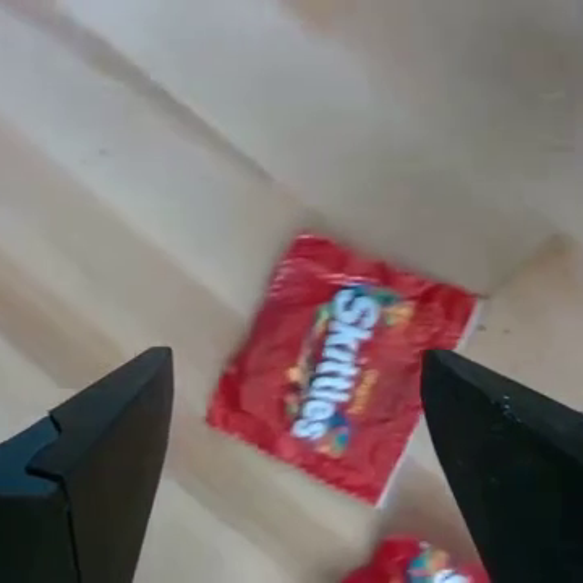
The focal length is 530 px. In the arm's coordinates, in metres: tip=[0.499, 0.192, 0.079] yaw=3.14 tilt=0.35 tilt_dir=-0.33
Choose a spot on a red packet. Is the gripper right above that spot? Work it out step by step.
Red packet: at (344, 365)
Where the gripper would land: (364, 295)
Offset right in the picture ~ -0.006 m
Offset up in the picture ~ -0.025 m
Picture right, in the arm's axes = (cos(yaw), sin(yaw)) = (cos(3.14), sin(3.14)) = (-1.000, 0.002)
Picture up, in the arm's axes = (-sin(yaw), cos(yaw)) = (-0.002, -1.000)
Move = offset right * picture right + offset up * picture up = -0.006 * (-1.000, 0.002) + (-0.025) * (-0.002, -1.000) = (0.006, 0.025) m
Target = tip + move = (0.499, 0.192) + (0.006, 0.025) = (0.505, 0.217) m
Length of the move = sqrt(0.006**2 + 0.025**2) = 0.026 m
Lined up (within 0.02 m)? 0.026 >= 0.02, so no
